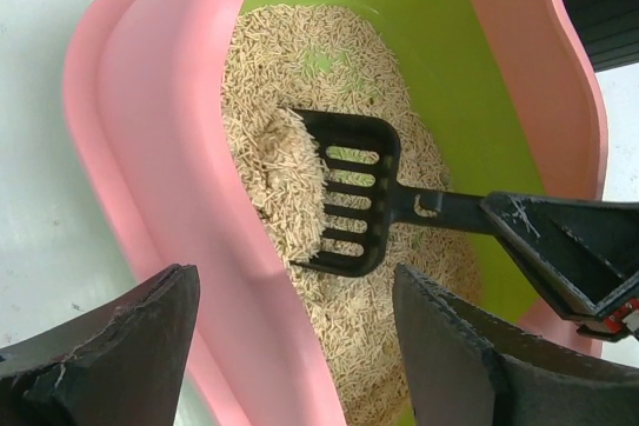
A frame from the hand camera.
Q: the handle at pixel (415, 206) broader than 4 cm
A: no
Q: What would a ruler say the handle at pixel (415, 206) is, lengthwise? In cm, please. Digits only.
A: 5.4
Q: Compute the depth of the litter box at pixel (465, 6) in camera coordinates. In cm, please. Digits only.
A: 30.0
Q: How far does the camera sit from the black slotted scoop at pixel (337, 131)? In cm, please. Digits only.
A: 30.1
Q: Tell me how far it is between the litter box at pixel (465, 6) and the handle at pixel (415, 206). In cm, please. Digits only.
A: 13.9
